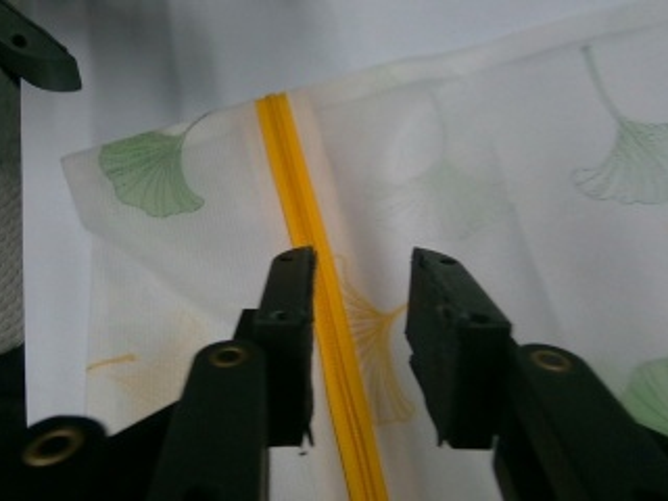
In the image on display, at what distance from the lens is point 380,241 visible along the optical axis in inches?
6.38

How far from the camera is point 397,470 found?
5.43 inches

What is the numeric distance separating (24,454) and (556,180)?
16.9 centimetres

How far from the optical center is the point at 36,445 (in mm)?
55

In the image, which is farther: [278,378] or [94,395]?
[94,395]

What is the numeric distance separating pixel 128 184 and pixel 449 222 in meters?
0.126

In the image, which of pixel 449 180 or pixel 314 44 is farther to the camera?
pixel 314 44

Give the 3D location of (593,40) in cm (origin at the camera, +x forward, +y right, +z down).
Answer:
(18.3, 10.3, -8.3)

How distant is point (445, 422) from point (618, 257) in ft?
0.364

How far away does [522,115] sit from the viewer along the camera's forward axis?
17.4cm

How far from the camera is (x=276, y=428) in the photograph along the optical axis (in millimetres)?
74

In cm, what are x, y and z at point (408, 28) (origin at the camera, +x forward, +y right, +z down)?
(19.3, 3.1, -9.5)

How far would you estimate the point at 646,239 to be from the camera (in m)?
0.156

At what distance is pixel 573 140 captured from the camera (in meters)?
0.169

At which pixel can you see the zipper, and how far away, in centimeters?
(293,165), 17.4 centimeters

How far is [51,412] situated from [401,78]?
182 millimetres

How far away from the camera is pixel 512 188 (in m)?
0.165

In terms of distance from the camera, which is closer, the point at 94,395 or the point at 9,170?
the point at 94,395
